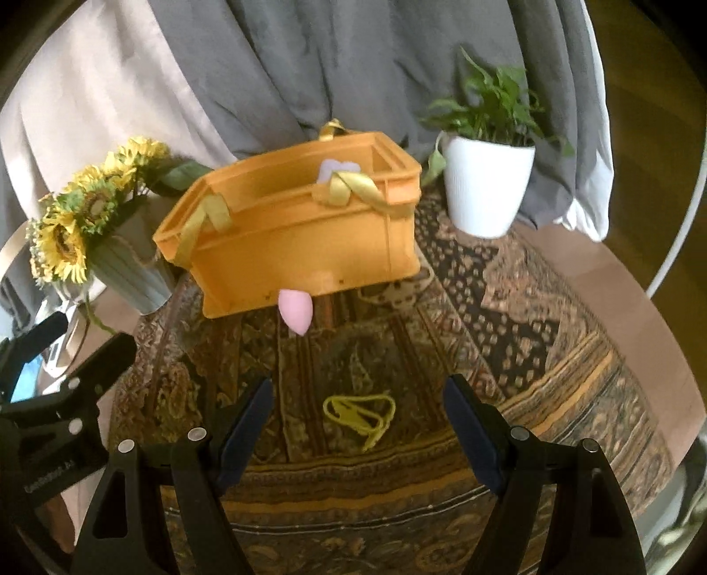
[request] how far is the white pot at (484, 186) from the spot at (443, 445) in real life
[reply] Around 31.2cm.
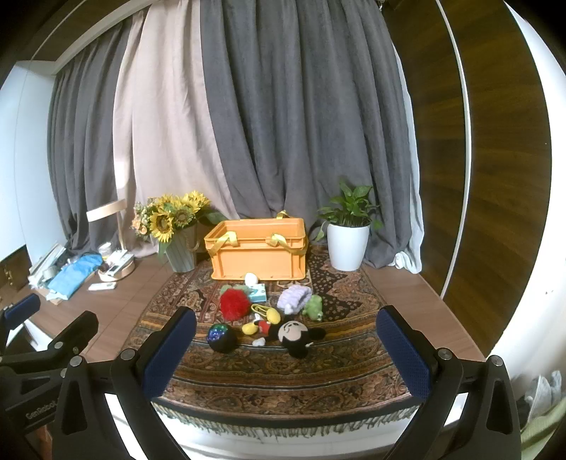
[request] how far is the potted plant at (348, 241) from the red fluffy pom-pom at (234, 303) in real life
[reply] Around 37.0cm.
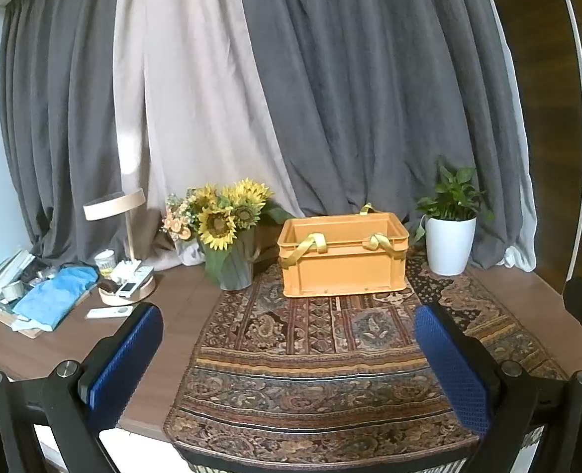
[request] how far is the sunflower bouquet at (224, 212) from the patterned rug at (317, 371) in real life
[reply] Around 37.1cm.
